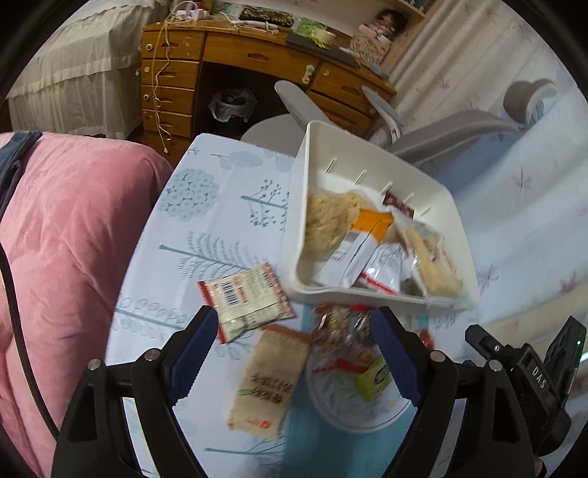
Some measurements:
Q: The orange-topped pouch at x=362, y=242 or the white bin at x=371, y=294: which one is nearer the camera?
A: white bin
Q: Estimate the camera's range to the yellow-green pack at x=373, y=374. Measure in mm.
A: 232
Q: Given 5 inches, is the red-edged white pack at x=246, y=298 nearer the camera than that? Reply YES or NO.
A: NO.
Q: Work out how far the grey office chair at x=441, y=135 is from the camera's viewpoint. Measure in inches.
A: 11.7
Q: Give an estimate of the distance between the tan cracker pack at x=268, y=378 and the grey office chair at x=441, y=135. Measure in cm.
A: 44.7
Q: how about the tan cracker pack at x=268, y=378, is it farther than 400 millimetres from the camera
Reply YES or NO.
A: NO.
